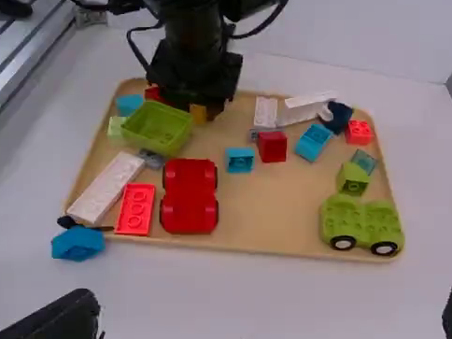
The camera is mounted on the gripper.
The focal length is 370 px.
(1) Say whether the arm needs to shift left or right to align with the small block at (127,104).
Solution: left
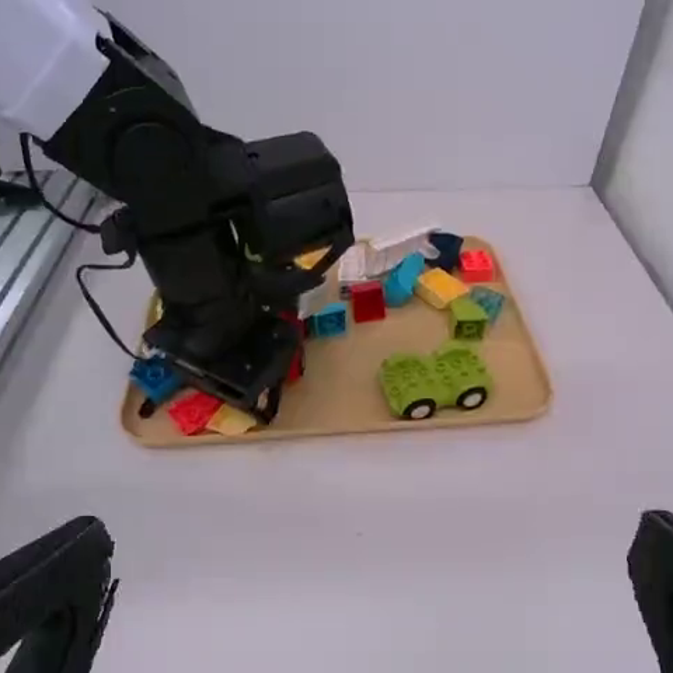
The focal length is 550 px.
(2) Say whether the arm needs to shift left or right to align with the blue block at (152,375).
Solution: left
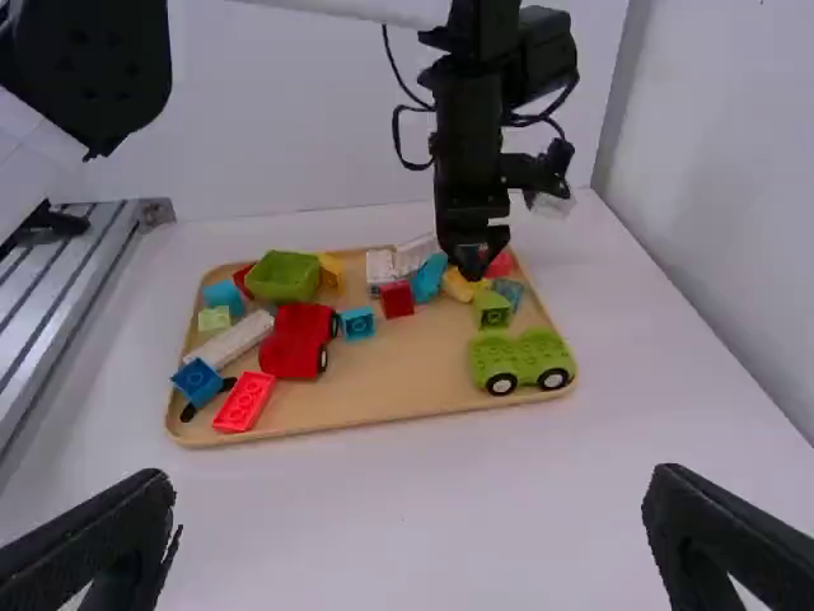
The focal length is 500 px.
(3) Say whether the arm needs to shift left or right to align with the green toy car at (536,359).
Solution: right
